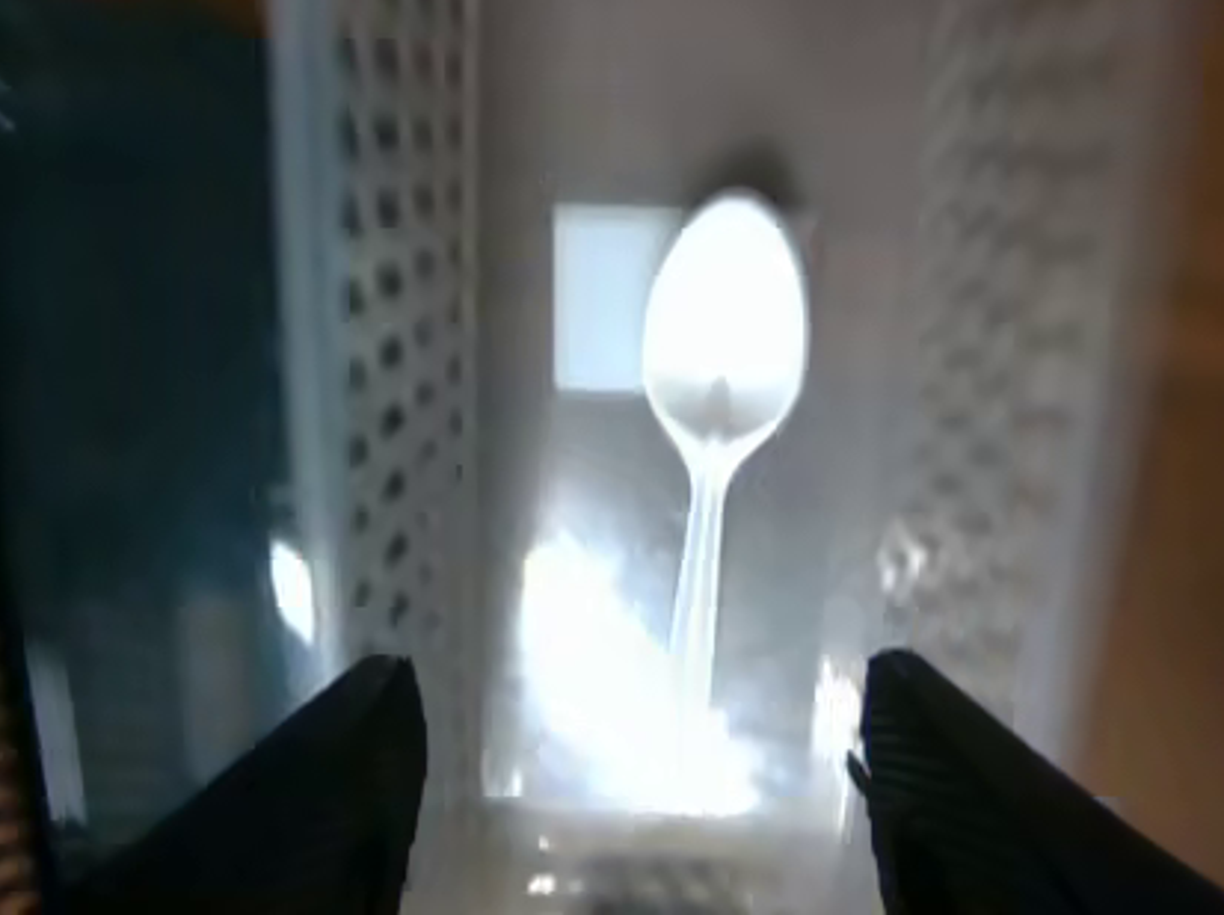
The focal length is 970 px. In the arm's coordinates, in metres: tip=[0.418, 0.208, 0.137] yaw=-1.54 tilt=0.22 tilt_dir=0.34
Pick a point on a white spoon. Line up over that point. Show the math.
White spoon: at (724, 342)
Going straight down, the gripper lands at: (669, 386)
Error right in the image ~ 0.013 m
Error up in the image ~ 0.012 m
Image right, in the arm's axes = (cos(yaw), sin(yaw)) = (cos(-1.54), sin(-1.54)) = (0.031, -1.000)
Image up, in the arm's axes = (-sin(yaw), cos(yaw)) = (1.000, 0.031)
Move = error right * image right + error up * image up = 0.013 * (0.031, -1.000) + 0.012 * (1.000, 0.031) = (0.012, -0.013) m
Goal = tip + move = (0.418, 0.208) + (0.012, -0.013) = (0.430, 0.195) m
Length of the move = sqrt(0.012**2 + (-0.013)**2) = 0.018 m
Lined up already (within 0.02 m)? 0.018 < 0.02, so yes
